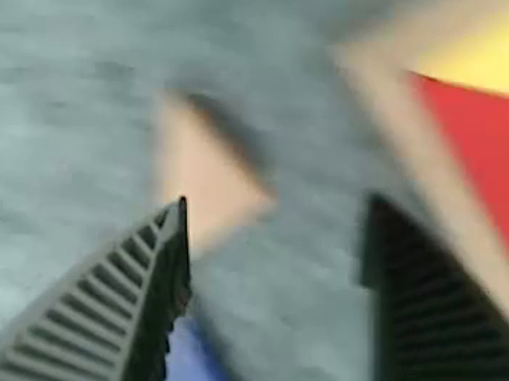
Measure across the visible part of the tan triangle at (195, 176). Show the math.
Real size ≈ 3.0 cm
Opposite edges: (161, 128), (233, 229)
Size in the image = √((233 − 161)² + (229 − 128)²) = 124 px
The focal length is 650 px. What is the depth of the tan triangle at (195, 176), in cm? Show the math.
Distance from the camera = focal length × real size ÷ size in the image = 650 × 3.0 ÷ 124 = 15.7 cm
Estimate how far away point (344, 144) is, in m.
0.158
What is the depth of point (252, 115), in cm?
15.5
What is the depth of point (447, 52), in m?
0.141
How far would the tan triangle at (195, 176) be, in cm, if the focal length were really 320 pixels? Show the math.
Distance from the camera = focal length × real size ÷ size in the image = 320 × 3.0 ÷ 124 = 7.7 cm
